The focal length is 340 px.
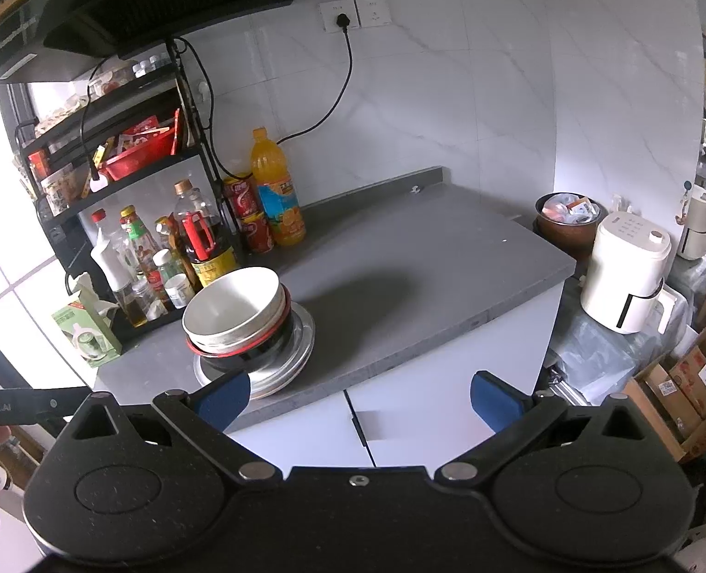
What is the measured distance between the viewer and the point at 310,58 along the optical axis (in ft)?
2.176

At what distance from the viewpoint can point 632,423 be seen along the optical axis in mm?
60

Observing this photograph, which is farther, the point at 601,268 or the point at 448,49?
the point at 448,49

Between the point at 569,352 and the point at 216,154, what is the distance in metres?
1.021

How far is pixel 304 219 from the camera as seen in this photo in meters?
0.869

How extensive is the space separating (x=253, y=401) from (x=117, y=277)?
1.351 feet

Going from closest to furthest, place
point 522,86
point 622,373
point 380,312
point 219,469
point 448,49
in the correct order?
point 219,469 < point 380,312 < point 622,373 < point 448,49 < point 522,86

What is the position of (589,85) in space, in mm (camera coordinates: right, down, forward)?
(770, -660, 775)

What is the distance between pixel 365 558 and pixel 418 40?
970mm

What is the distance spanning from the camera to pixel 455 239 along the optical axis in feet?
2.295

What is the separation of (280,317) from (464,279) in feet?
1.098

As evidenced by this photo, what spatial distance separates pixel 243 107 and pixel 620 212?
96.7 centimetres

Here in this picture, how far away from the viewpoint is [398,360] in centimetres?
50.6

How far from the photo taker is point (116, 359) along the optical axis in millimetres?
602

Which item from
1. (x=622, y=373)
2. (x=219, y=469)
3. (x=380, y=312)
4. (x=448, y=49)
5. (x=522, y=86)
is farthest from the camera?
(x=522, y=86)

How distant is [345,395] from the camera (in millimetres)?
517

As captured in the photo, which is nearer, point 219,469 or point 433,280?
point 219,469

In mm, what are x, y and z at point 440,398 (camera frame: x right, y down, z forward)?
(172, 219, 632)

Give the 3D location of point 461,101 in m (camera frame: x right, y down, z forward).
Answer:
(0.311, -0.532, 0.846)

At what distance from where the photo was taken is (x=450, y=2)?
2.175 ft

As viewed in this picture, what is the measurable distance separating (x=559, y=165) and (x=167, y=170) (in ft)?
4.227

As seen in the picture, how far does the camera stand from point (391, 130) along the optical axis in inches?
32.69

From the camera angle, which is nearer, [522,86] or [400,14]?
[400,14]
